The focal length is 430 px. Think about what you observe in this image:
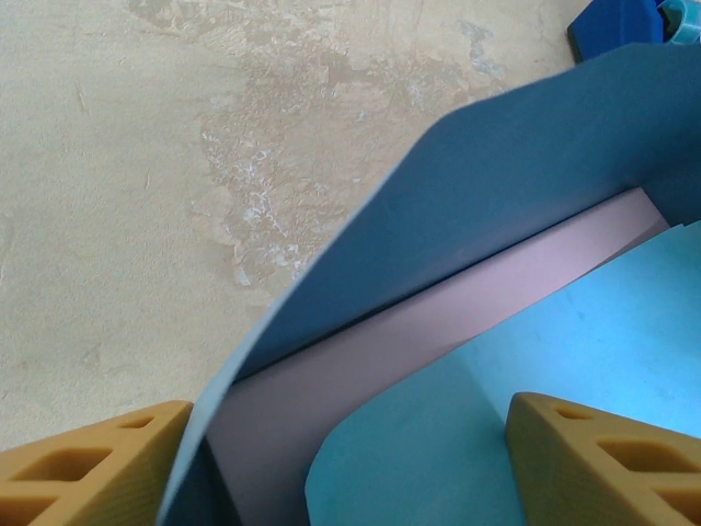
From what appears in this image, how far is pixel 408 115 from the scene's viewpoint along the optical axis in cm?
31.5

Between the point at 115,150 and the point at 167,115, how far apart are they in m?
0.038

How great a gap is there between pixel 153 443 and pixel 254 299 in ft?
0.546

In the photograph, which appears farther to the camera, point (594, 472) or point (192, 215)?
point (192, 215)

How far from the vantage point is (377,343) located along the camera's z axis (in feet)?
0.313

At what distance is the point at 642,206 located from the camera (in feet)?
0.431

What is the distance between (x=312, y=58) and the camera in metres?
0.309

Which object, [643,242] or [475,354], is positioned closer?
[475,354]

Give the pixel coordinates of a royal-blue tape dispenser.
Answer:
(619, 26)

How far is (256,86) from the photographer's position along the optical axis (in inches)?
11.32

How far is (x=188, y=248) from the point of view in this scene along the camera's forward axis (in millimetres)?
239

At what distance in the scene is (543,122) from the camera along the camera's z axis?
70 mm

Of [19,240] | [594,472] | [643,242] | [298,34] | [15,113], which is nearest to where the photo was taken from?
[594,472]

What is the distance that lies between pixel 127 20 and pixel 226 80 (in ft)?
0.245

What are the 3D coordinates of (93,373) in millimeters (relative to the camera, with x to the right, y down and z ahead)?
(-123, 55, 206)

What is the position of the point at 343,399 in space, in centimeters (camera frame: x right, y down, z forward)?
(-0.1, 2.9, 8.8)

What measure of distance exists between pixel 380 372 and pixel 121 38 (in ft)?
0.946

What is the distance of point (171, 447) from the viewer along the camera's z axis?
3.20 inches

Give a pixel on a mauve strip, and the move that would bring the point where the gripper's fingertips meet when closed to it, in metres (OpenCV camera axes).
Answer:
[438,330], offset (0.021, -0.018, 0.007)
